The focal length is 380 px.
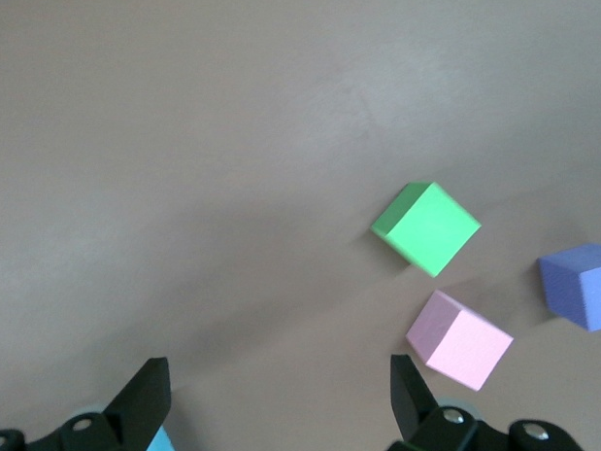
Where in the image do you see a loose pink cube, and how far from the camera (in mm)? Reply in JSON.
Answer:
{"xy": [460, 339], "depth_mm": 341}

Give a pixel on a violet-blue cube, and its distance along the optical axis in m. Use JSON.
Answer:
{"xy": [580, 286], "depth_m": 0.342}

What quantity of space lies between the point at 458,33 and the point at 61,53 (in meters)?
0.382

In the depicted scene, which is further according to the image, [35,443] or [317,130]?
[317,130]

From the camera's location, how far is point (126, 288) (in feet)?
1.284

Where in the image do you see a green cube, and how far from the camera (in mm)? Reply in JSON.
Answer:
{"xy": [426, 227], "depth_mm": 330}

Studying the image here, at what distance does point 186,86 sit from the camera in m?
0.364

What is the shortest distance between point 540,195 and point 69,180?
0.481 m

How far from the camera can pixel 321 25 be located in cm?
35.8

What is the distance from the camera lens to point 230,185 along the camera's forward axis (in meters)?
0.378

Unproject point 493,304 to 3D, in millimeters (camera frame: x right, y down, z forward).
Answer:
(209, 86, 402)

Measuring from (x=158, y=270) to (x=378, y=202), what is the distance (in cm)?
23.7

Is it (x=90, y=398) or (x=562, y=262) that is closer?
(x=562, y=262)

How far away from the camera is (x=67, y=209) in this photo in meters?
0.379

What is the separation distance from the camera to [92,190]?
14.82 inches

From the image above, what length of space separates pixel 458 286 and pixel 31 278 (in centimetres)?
44.8

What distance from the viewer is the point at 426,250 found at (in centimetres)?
33.2

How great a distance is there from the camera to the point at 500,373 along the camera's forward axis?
1.356 ft

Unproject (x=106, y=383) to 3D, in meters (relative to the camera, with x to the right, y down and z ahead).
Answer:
(-0.210, 0.171, 0.406)

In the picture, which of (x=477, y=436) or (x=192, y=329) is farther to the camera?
(x=192, y=329)
